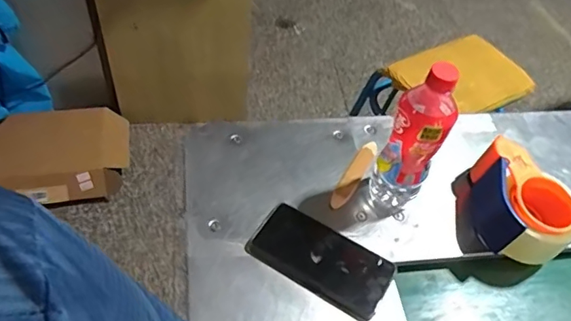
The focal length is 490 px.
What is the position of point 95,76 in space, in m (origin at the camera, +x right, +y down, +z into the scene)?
(-0.577, -0.255, 1.503)

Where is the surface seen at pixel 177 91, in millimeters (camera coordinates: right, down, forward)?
(-359, -230, 1632)

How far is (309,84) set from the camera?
1.807 metres

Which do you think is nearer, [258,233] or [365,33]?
[258,233]

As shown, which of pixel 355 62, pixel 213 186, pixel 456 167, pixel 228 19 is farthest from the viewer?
pixel 355 62

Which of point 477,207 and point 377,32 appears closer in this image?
point 477,207

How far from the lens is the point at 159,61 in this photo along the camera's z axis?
1493 millimetres

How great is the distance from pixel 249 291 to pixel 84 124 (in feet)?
3.537

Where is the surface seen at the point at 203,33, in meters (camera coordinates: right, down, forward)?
(-0.241, -0.372, 1.442)

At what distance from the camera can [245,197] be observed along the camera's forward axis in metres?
0.639

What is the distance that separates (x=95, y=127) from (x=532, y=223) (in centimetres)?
123.5

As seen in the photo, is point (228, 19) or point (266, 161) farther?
point (228, 19)

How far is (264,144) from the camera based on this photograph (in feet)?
2.294

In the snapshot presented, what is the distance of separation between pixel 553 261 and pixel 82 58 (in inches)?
50.71

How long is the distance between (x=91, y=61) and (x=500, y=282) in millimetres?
1261

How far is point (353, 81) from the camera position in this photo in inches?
74.39

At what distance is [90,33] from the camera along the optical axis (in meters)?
1.352

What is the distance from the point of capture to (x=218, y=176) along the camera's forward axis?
0.655 m

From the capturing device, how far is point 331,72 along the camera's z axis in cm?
188.6

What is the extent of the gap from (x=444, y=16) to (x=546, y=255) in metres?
1.698

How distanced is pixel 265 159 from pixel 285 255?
0.151 metres

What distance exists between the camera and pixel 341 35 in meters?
2.014

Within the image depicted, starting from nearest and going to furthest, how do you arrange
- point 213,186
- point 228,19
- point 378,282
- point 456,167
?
point 378,282 → point 213,186 → point 456,167 → point 228,19
